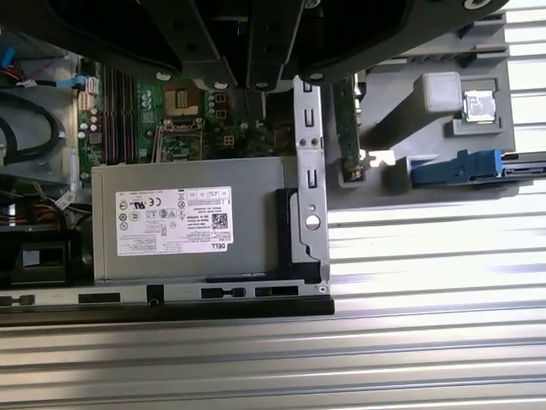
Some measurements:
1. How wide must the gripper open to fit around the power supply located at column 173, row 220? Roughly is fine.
8 centimetres.
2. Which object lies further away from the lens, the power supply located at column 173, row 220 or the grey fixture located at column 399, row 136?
The grey fixture.
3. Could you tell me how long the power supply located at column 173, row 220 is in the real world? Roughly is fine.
12 centimetres.
